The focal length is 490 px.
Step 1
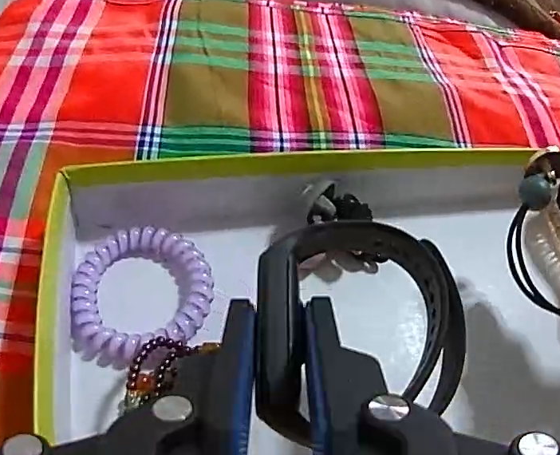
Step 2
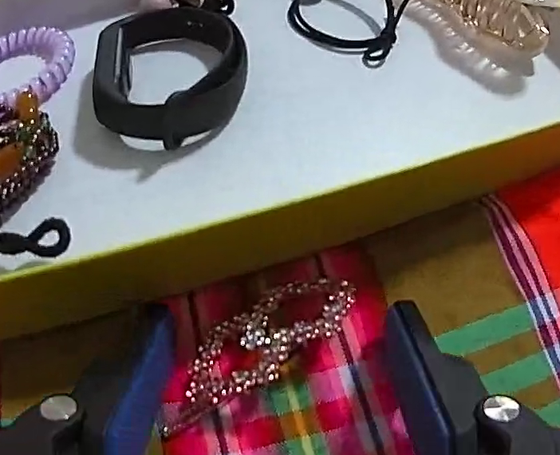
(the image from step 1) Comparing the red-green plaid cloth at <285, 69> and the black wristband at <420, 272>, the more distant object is the red-green plaid cloth.
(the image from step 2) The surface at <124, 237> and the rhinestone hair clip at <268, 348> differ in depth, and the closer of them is the rhinestone hair clip at <268, 348>.
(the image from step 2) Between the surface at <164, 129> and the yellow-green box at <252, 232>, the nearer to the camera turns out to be the yellow-green box at <252, 232>.
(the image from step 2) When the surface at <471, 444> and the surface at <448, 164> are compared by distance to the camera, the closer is the surface at <471, 444>.
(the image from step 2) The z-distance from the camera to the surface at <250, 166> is 15.2 centimetres.
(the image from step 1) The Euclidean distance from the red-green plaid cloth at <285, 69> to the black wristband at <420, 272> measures 16.1 centimetres.
